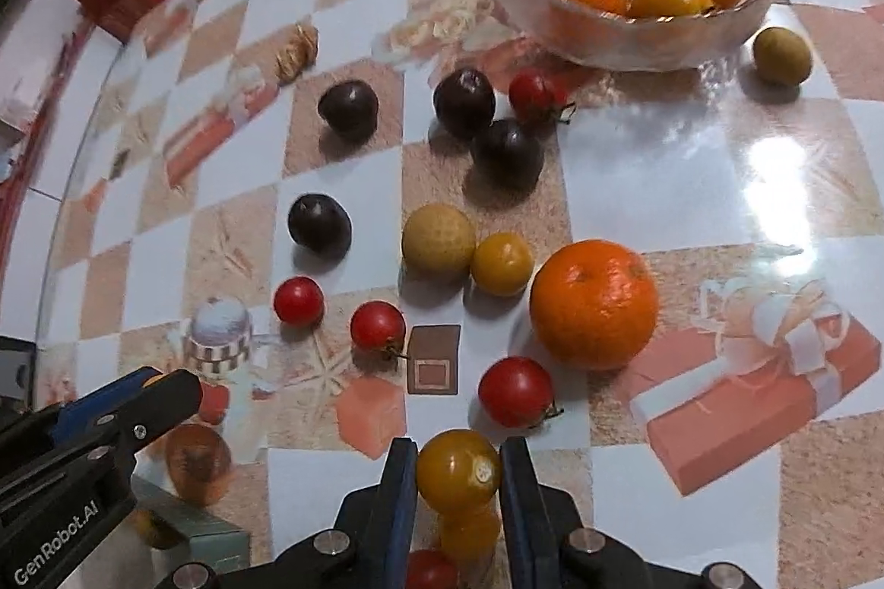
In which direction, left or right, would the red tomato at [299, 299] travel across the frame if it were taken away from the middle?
Left

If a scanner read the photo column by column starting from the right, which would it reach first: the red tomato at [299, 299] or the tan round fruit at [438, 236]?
The tan round fruit

